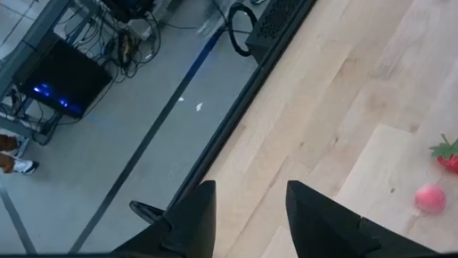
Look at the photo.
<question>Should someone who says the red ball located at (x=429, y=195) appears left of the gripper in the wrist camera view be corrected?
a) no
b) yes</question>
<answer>b</answer>
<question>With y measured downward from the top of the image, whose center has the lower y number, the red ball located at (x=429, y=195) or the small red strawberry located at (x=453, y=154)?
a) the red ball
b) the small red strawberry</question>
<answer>b</answer>
